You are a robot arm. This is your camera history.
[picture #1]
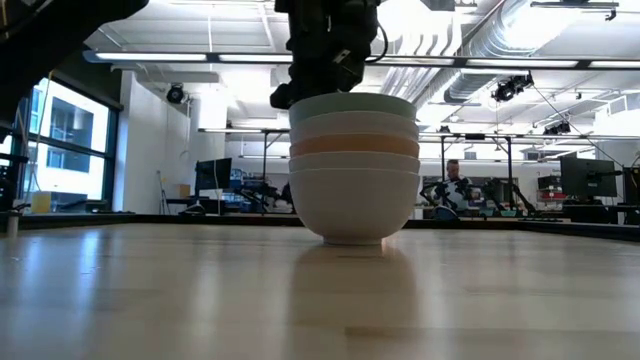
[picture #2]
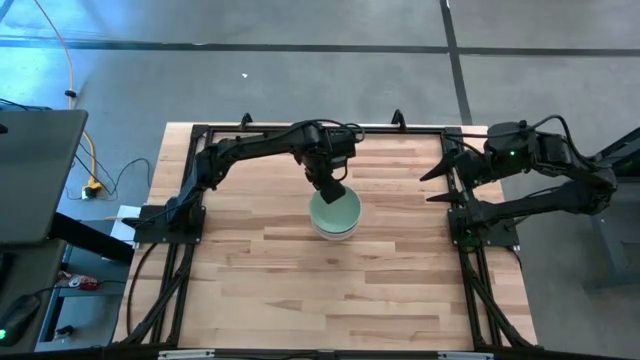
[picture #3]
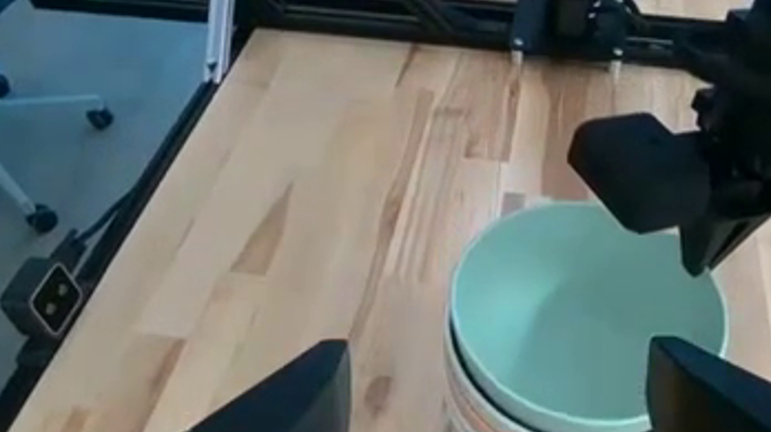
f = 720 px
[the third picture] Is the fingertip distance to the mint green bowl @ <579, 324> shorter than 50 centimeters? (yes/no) yes
